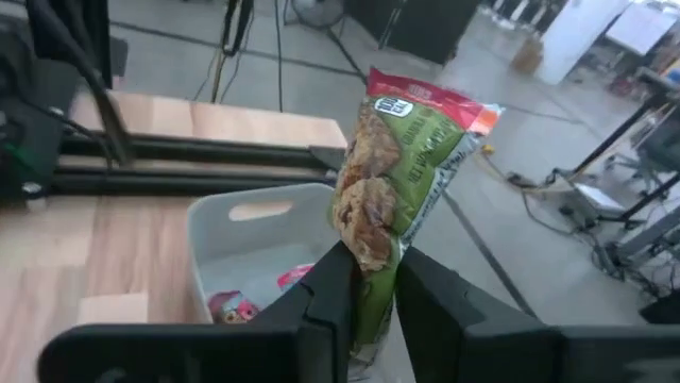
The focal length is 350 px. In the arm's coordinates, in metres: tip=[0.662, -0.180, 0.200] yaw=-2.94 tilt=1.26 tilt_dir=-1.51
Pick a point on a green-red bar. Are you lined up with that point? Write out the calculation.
Green-red bar: pixel (398, 175)
Going straight down, the gripper lands at: (373, 251)
Gap right in the picture ≈ -0.007 m (as if seen from straight overhead; perspective puts the point's pixel right of the landing spot)
Gap up in the picture ≈ -0.001 m
Picture right, in the arm's axes = (cos(yaw), sin(yaw)) = (cos(-2.94), sin(-2.94)) = (-0.980, -0.200)
Picture up, in the arm's axes = (-sin(yaw), cos(yaw)) = (0.200, -0.980)
Move = gap right × picture right + gap up × picture up = -0.007 × (-0.980, -0.200) + (-0.001) × (0.200, -0.980) = (0.007, 0.002) m
New position = tip + move = (0.662, -0.180) + (0.007, 0.002) = (0.669, -0.178) m
Length of the move = √(0.007² + 0.002²) = 0.007 m
Lined up (within 0.02 m)? 0.007 < 0.02, so yes
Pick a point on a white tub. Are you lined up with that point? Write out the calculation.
White tub: pixel (250, 230)
Going straight down, the gripper lands at: (373, 251)
Gap right in the picture ≈ -0.029 m
Gap up in the picture ≈ 0.149 m
Picture right, in the arm's axes = (cos(yaw), sin(yaw)) = (cos(-2.94), sin(-2.94)) = (-0.980, -0.200)
Picture up, in the arm's axes = (-sin(yaw), cos(yaw)) = (0.200, -0.980)
Move = gap right × picture right + gap up × picture up = -0.029 × (-0.980, -0.200) + 0.149 × (0.200, -0.980) = (0.058, -0.140) m
New position = tip + move = (0.662, -0.180) + (0.058, -0.140) = (0.720, -0.320) m
Length of the move = √(0.058² + (-0.140)²) = 0.152 m
Lined up (within 0.02 m)? 0.152 ≥ 0.02, so no
